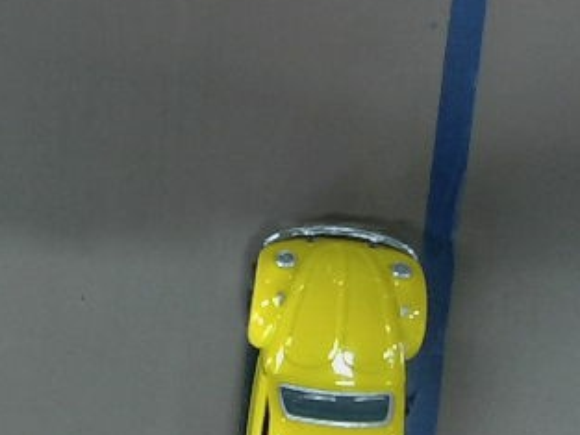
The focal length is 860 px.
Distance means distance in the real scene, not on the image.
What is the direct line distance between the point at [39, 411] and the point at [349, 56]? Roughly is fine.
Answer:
14 centimeters
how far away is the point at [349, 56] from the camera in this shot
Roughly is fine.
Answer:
24 centimeters
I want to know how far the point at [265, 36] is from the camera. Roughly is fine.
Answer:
24 centimeters
